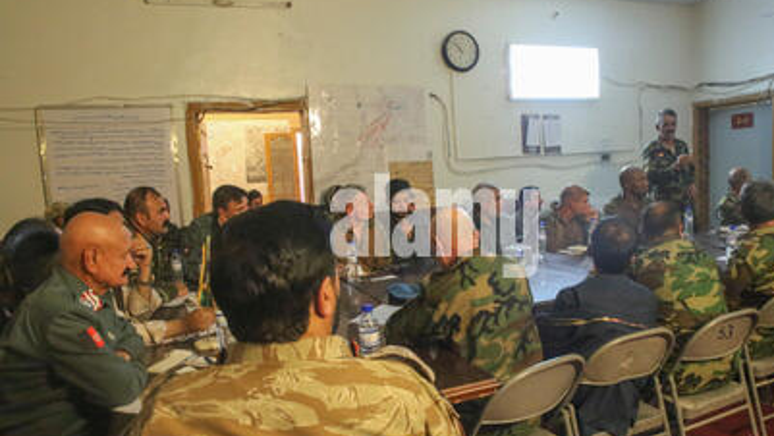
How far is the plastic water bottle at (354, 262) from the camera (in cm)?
342.3
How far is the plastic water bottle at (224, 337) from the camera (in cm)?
204.1
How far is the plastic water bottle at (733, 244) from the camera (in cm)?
386.8
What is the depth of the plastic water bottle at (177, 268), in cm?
320.5
